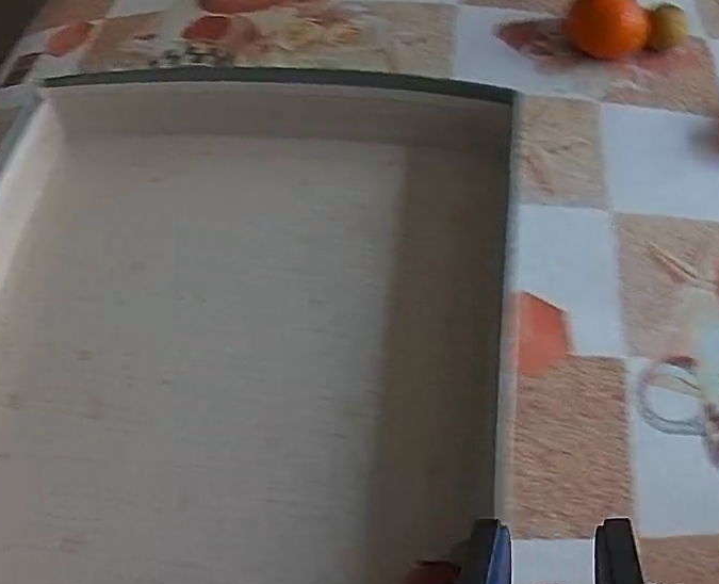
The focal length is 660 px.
The distance from the camera to the surface at x=657, y=250 comes out to 23 cm.
Depth-wise, of the surface at x=480, y=403 and the surface at x=165, y=167, the nearer is the surface at x=480, y=403.
The nearer to the camera, of the surface at x=72, y=303 and the surface at x=203, y=476, is the surface at x=203, y=476.
From where the picture was taken, the surface at x=436, y=296 is about 23 cm away.
The surface at x=251, y=231 appears at a camera distance of 25 cm.
